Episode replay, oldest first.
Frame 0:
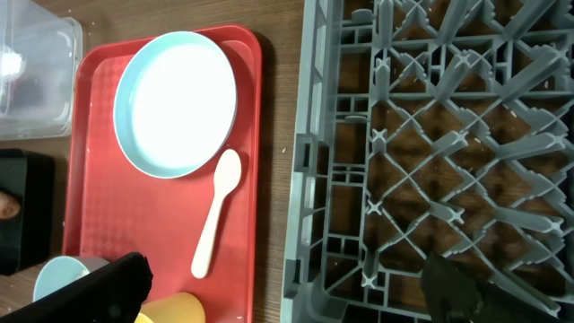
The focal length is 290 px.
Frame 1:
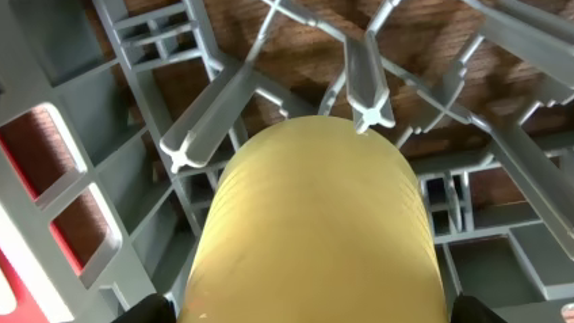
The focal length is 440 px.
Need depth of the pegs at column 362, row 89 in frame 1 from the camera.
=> Looks like 0.112 metres.
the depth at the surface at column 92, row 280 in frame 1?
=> It's about 0.155 metres away.
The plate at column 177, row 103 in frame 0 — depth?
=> About 0.382 metres from the camera.
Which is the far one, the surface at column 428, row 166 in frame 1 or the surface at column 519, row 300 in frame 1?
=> The surface at column 428, row 166 in frame 1, I'd say.
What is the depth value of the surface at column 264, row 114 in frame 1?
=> 0.204 metres from the camera.
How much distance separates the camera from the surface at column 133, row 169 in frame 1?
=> Roughly 0.196 metres from the viewpoint.
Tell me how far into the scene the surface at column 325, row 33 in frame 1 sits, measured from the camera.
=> It's roughly 0.185 metres from the lens.
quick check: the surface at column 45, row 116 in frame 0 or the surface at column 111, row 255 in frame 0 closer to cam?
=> Should be the surface at column 111, row 255 in frame 0.
